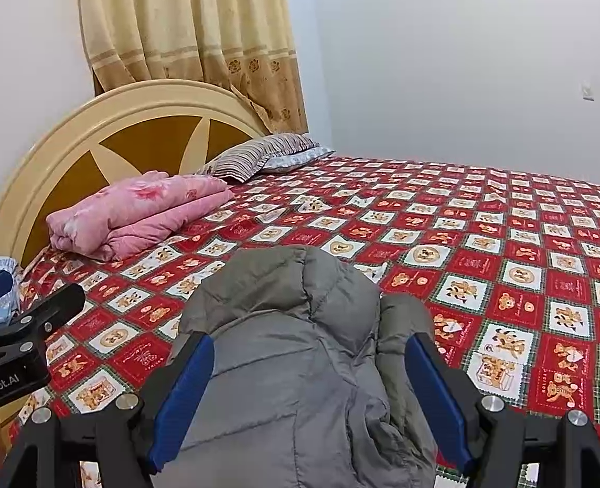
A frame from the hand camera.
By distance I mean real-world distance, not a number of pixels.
How far do you reckon the point at <163, 317> is from the point at <408, 110>?
=> 2253 mm
What depth would a depth sensor at the camera report for the point at <392, 154>?
=> 2389 mm
Does the point at <493, 109> appear deeper in the image than the point at <163, 317>? Reply YES or NO.
=> YES
What's the camera depth reading for the point at <408, 110>?
=> 2166 mm
Compute the depth of the point at <432, 298> in camera coordinates.
=> 479 mm
What is the depth value of the point at <307, 459>?
=> 167 mm
Work out how far the point at <484, 447> is from the camera's viewpoint.
=> 66 mm
What's the spatial distance between the point at <307, 459> and the point at <392, 154>?
=> 2479 mm
